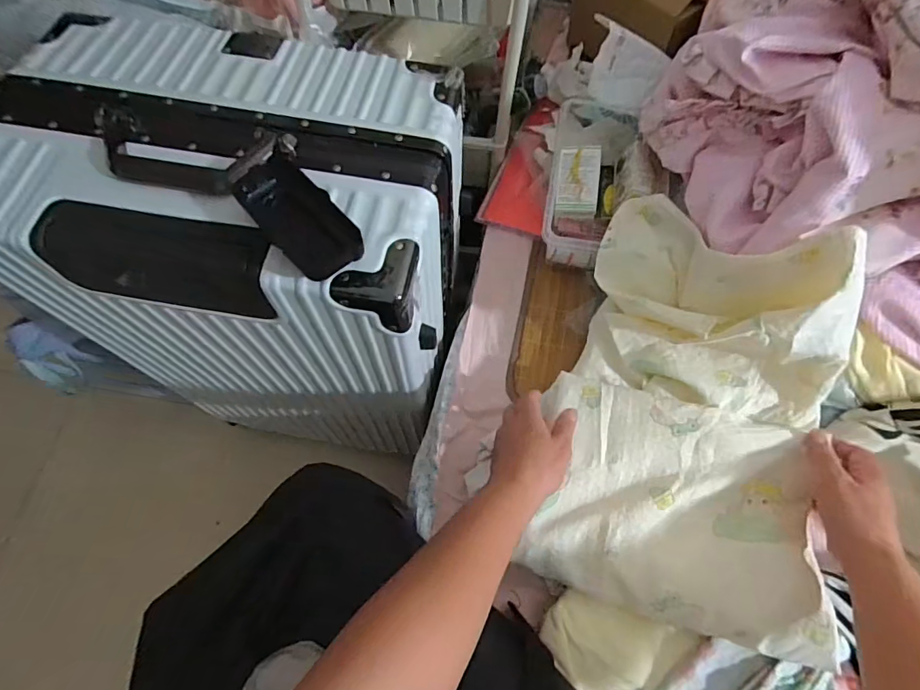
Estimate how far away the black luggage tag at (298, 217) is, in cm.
36.6
